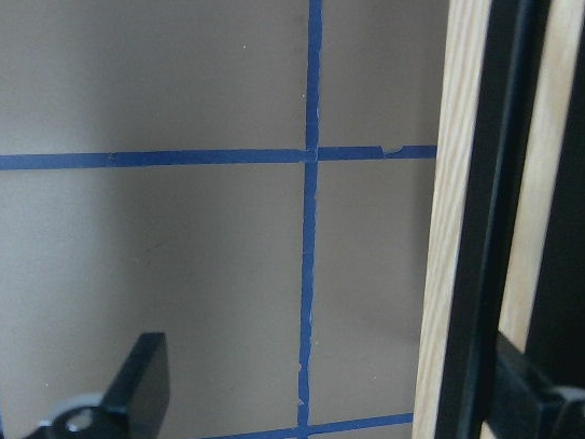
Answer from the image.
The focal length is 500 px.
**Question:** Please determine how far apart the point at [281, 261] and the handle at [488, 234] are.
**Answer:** About 27.5 centimeters.

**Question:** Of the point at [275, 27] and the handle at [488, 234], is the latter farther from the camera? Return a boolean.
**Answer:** False

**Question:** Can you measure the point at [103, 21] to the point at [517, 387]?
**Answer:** About 30.8 centimeters.

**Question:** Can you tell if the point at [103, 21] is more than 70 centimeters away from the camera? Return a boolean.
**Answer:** False

